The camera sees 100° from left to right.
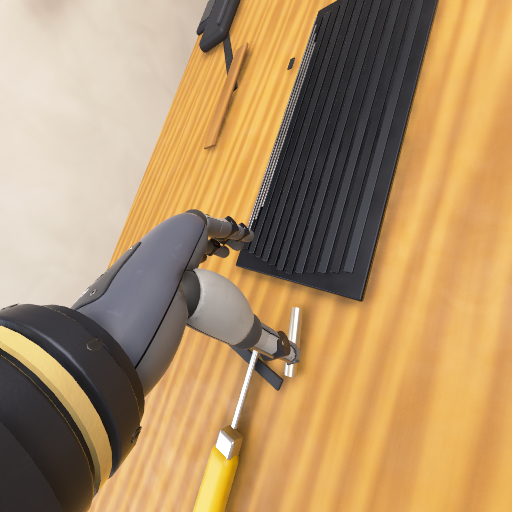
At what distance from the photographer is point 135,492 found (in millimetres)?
403

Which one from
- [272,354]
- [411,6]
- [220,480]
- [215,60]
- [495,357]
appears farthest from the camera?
[215,60]

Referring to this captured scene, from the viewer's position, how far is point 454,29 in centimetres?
29.9

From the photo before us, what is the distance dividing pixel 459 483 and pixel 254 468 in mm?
229

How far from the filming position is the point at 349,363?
26.2cm

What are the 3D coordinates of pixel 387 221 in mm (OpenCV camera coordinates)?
(174, -46, 281)

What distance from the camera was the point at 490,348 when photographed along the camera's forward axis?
200 mm

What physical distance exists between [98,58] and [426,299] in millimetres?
2189

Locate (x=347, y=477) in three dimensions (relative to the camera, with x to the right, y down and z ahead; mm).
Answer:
(101, 244, 234)

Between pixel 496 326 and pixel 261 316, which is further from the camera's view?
pixel 261 316

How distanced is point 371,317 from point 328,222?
139mm

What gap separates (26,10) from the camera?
1157 mm

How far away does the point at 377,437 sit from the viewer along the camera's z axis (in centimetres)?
22.8

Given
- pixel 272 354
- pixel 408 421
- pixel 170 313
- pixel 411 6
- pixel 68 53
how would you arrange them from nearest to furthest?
pixel 170 313 → pixel 272 354 → pixel 408 421 → pixel 411 6 → pixel 68 53

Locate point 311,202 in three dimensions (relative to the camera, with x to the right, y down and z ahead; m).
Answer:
(0.087, -0.084, 0.333)

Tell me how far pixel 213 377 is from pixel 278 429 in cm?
13.7

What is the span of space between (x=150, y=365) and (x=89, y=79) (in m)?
2.08

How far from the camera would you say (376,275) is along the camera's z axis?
27.1 centimetres

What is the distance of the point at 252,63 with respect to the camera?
0.58 metres

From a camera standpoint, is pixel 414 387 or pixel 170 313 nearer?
pixel 170 313

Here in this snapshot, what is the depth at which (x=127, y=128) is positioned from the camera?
1605mm

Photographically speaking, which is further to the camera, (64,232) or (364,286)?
(64,232)

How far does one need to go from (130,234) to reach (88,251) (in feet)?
3.70
